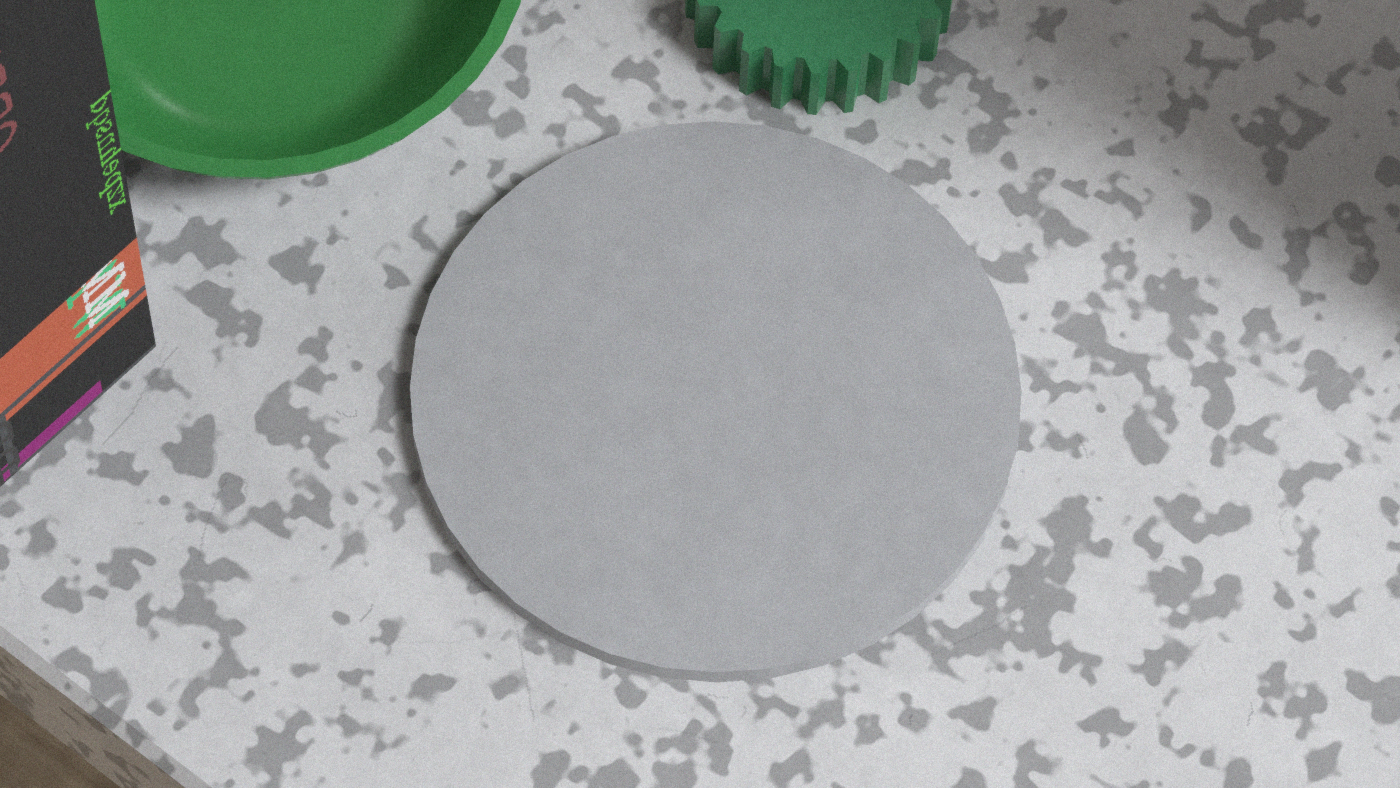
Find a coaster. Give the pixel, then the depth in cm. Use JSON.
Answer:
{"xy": [715, 401], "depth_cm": 72.2}

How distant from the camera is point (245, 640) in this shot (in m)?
0.707

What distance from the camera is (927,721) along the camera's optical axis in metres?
0.704

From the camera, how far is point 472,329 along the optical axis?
2.384ft

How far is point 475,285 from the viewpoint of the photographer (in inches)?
28.73

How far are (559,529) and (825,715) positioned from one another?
4.9 cm

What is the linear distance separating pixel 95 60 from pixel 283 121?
97 mm

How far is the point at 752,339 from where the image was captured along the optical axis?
2.385ft

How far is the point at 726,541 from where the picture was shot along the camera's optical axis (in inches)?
28.03

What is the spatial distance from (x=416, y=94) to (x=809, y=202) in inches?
2.50

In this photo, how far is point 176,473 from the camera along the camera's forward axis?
719mm

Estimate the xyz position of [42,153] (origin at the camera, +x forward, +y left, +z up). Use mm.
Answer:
(652, 91, 33)

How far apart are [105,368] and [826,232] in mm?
114

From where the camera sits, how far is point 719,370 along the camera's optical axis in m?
0.725

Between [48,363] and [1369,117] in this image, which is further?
[1369,117]

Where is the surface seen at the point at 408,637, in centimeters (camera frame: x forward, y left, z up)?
(70.8, 4.4, -3.7)
